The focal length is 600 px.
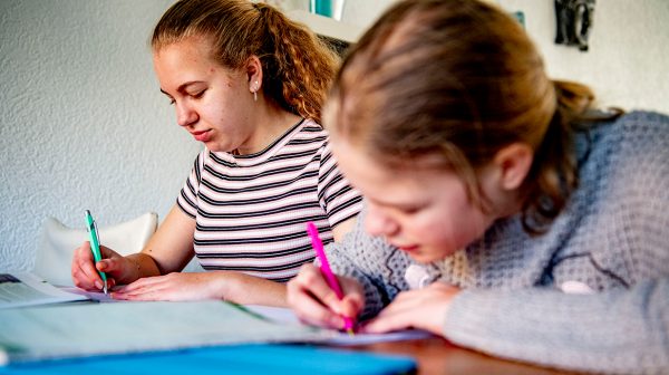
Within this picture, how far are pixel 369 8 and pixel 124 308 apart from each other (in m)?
1.93

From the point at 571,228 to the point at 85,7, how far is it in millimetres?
1535

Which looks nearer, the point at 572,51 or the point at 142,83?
the point at 142,83

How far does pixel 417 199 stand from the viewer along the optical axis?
0.55 metres

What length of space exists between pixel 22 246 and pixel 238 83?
2.71ft

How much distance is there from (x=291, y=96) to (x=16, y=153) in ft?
2.60

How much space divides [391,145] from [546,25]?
292 centimetres

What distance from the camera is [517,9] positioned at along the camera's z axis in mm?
3023

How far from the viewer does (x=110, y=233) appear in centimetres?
142

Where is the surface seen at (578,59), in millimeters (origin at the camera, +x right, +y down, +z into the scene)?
(1341, -703, 3279)

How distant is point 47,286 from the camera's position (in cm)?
104

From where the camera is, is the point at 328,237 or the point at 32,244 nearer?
the point at 328,237

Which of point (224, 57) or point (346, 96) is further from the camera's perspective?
point (224, 57)

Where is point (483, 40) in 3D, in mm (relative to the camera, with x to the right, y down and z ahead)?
(139, -137, 556)

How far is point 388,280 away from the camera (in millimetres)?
780

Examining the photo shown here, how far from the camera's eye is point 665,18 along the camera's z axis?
3725 mm

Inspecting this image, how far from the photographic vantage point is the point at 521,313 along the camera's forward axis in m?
0.53

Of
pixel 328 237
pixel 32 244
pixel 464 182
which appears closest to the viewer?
pixel 464 182

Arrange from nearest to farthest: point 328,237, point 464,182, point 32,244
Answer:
point 464,182
point 328,237
point 32,244

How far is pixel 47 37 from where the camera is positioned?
162 cm

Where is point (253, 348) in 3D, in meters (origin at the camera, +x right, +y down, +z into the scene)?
(-0.07, 0.14, 0.51)

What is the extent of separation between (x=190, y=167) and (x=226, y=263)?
0.80m

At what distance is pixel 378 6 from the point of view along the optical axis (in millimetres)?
2416
